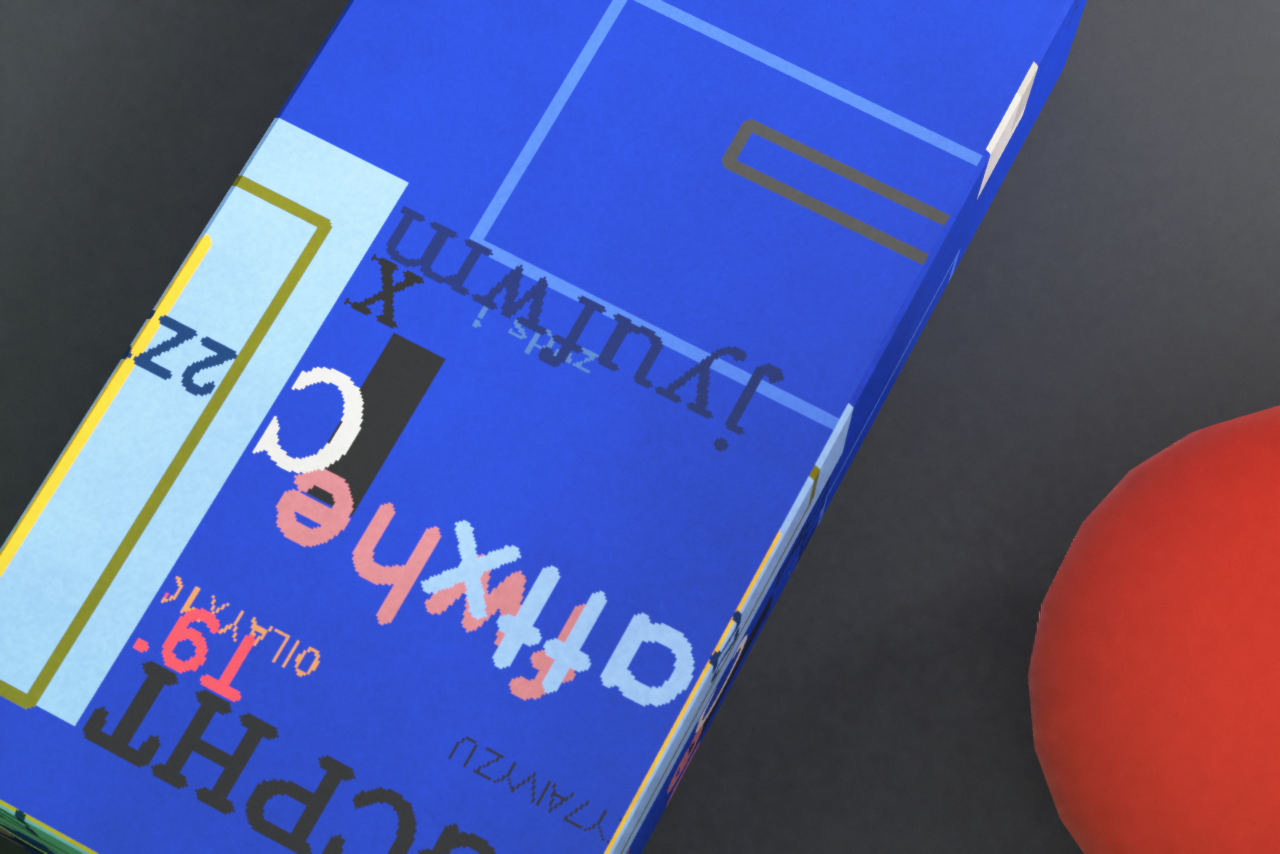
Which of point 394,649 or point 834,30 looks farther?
point 834,30

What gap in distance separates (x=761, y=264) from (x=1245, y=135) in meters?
0.094

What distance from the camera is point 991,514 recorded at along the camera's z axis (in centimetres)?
40.9

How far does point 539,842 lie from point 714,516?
1.86 inches

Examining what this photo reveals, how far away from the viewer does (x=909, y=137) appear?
383 millimetres

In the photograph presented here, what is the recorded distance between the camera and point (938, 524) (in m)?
0.408

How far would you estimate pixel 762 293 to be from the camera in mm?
375

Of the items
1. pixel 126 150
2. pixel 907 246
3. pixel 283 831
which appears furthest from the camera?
pixel 126 150

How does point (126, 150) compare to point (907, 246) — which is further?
point (126, 150)

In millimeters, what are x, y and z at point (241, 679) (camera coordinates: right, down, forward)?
(-50, 32, 357)

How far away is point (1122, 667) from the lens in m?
0.344

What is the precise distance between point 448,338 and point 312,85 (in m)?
0.041

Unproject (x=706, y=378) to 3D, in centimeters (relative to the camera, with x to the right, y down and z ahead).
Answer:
(0.9, -0.6, 37.1)

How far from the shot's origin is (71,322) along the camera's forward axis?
41.7 centimetres

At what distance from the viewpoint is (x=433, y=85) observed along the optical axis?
384mm

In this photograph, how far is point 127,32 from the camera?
1.419 ft

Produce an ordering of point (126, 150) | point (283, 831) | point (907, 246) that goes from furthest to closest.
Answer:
1. point (126, 150)
2. point (907, 246)
3. point (283, 831)

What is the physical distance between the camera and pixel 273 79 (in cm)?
43.0

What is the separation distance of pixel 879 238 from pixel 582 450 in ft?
0.161

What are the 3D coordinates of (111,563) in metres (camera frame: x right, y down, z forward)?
(-0.067, 0.017, 0.362)

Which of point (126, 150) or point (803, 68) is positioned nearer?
point (803, 68)

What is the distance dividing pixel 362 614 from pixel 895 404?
0.094 metres

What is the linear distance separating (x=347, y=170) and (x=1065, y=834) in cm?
13.4
